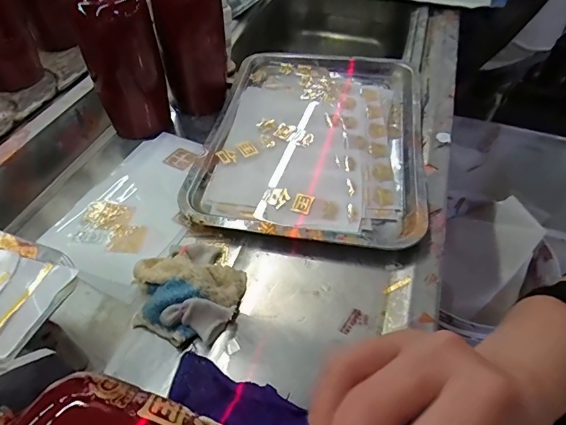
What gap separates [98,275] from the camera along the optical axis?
0.38 meters

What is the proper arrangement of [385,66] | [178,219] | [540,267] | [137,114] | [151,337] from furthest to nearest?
1. [540,267]
2. [385,66]
3. [137,114]
4. [178,219]
5. [151,337]

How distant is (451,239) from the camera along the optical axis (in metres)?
0.86

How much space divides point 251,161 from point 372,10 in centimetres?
55.4

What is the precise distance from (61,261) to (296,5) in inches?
29.23

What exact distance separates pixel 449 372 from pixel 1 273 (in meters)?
0.31

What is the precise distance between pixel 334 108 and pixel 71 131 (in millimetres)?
345

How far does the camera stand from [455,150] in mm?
1288

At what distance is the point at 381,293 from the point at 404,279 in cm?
2.7

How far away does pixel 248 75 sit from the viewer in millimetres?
583

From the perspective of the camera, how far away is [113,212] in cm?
43.0

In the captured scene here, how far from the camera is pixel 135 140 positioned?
522mm

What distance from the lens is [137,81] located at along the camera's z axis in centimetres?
47.8

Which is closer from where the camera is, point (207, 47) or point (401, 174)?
point (401, 174)

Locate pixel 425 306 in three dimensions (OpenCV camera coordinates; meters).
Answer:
(0.125, 0.082, 0.353)

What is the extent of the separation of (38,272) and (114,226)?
12.3cm

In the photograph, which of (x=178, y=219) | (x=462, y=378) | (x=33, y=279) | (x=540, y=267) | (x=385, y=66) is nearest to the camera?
(x=462, y=378)

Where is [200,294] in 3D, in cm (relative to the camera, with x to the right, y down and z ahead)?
(-6.9, 6.8, 33.4)

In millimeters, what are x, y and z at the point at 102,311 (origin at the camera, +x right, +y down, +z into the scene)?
(-159, 87, 355)

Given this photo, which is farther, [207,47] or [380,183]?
[207,47]

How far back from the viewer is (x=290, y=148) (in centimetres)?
48.9

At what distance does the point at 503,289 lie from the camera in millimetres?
823

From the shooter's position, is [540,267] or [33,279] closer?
[33,279]
